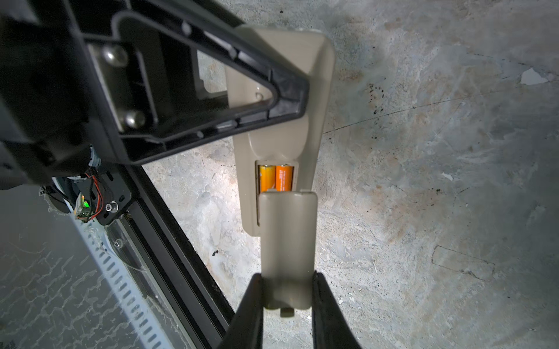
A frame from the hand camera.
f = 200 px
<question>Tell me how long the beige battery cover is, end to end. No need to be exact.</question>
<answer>I'd guess 5 cm.</answer>
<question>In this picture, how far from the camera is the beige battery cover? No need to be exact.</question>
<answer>8 cm, roughly.</answer>
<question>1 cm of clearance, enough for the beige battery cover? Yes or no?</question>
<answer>No</answer>
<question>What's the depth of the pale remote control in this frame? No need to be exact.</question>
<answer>I'd say 8 cm.</answer>
